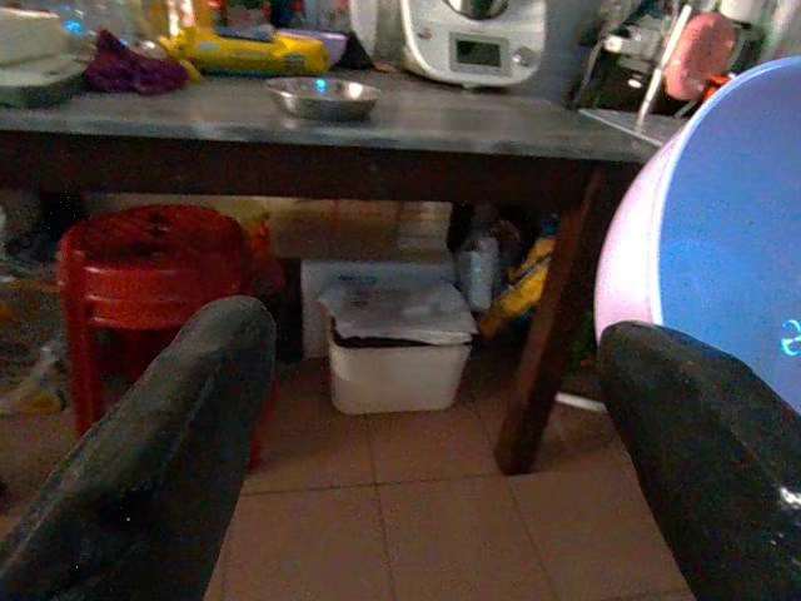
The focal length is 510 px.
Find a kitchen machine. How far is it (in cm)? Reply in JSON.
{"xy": [471, 36], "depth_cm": 96.5}
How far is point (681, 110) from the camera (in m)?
1.027
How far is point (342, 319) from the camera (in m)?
1.051
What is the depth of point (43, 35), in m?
0.712
